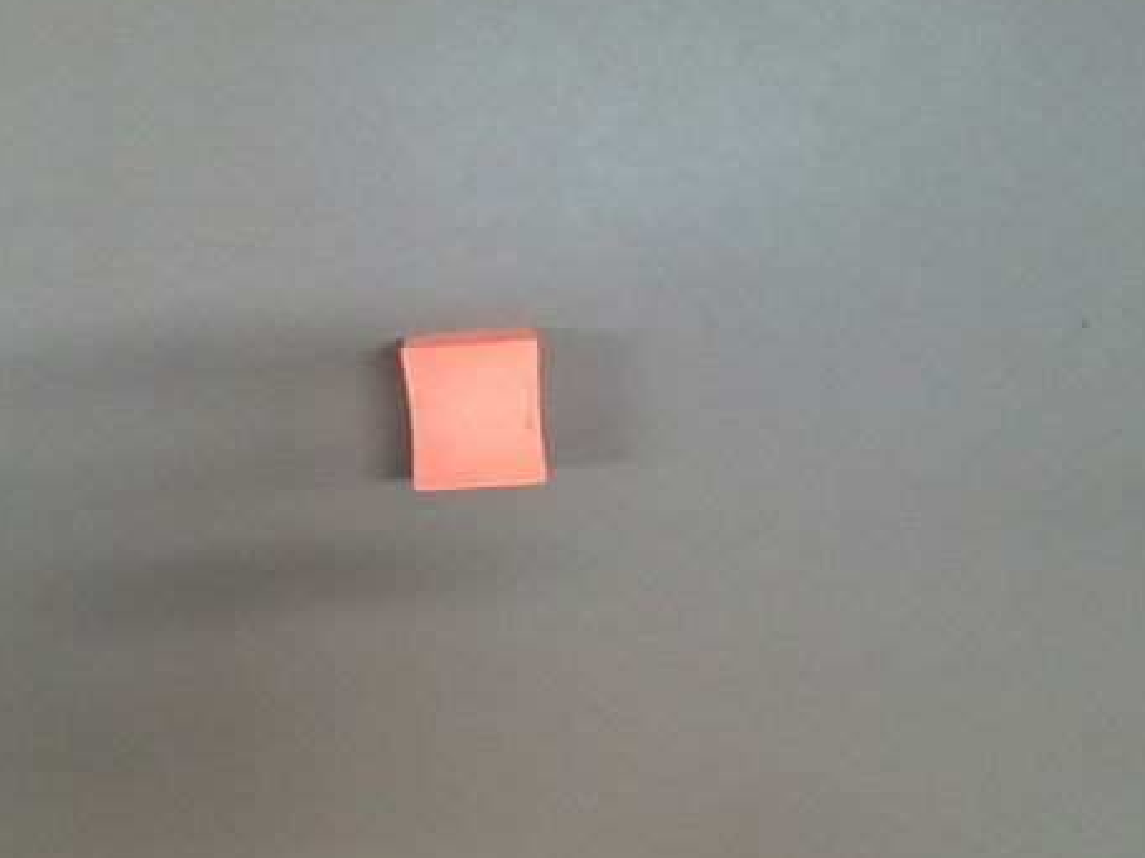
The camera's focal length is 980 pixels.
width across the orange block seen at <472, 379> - 5.6 cm
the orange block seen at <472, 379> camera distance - 43.1 cm
